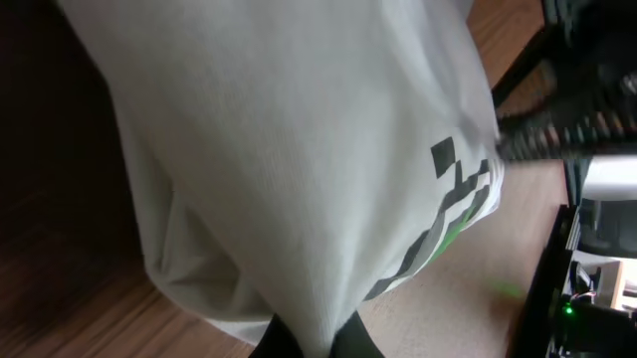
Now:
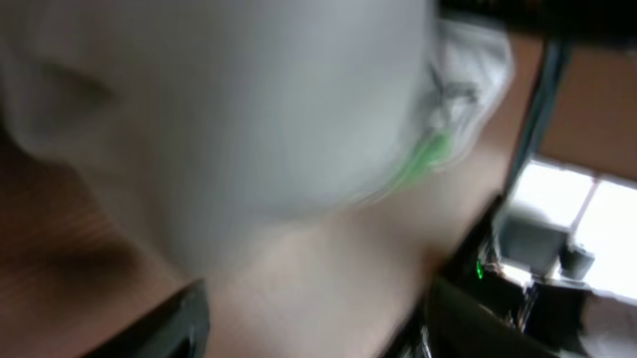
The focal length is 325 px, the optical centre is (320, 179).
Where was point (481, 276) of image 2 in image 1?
[573, 314]
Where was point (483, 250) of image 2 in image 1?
[565, 284]
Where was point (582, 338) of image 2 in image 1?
out of view
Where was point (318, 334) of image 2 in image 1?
out of view
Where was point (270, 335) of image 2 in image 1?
out of view
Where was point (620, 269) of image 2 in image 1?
out of view
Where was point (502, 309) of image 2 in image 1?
[615, 354]
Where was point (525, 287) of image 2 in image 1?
[633, 322]
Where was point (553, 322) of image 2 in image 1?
out of view
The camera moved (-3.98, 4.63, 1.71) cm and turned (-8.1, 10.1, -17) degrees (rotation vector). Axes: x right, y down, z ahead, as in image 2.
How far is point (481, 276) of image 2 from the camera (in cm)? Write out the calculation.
In image 1: (573, 314)
Lens distortion: small
Without the rotation = (573, 314) rotated by (8.1, -10.1, 17) degrees = (446, 303)
Parallax in x = 446 - 481 = -35 px
Pixels from centre = 446 - 320 = 126 px
Depth = (focal length · move right - pixels from centre · move ahead) / parallax = (325 · (-3.98) - 126 · 1.71) / (-35) = (-1293.5 - 215.46) / (-35) = -1508.96 / (-35) = 43.1 cm
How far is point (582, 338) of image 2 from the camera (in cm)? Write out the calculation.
In image 1: out of view, so can't triangulate
Depth by eye ≈ 33.7 cm
